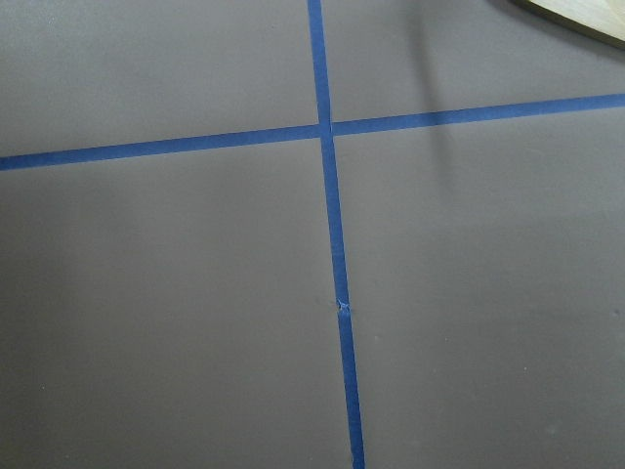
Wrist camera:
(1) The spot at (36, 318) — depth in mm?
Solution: 344 mm
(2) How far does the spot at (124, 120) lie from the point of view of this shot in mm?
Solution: 337 mm
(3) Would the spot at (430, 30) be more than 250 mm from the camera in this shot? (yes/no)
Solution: yes
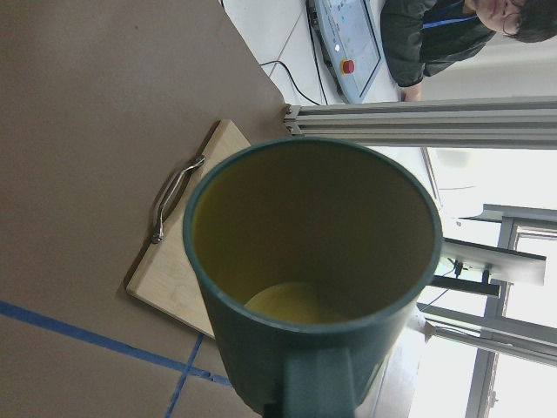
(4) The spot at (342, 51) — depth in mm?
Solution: 906 mm
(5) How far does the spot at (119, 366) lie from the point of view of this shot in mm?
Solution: 431 mm
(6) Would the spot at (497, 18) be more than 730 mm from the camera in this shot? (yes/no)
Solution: yes
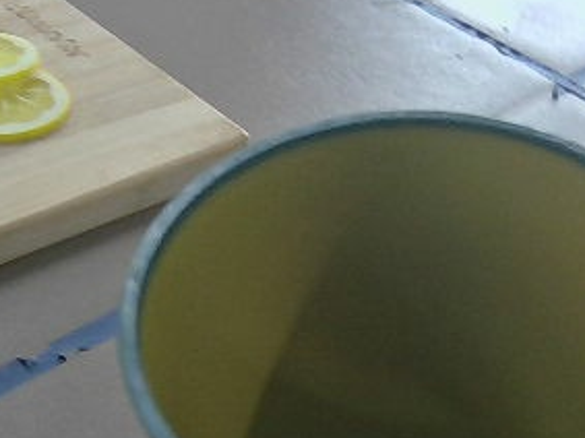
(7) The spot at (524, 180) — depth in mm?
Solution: 135 mm
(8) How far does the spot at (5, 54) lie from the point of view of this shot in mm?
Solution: 412 mm
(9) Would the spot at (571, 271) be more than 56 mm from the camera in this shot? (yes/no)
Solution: yes
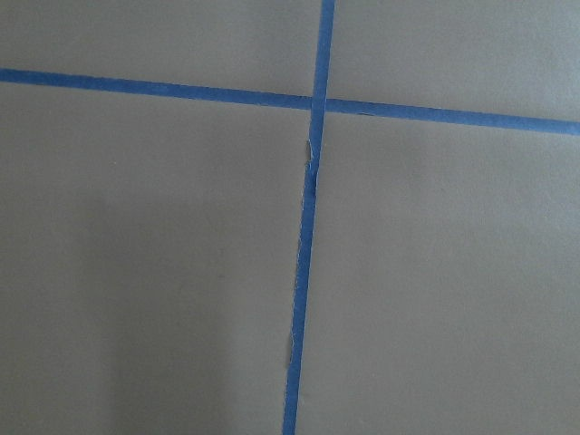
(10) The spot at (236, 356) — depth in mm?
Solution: 328 mm
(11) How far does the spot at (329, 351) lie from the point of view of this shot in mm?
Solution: 330 mm
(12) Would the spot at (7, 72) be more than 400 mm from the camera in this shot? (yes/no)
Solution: no
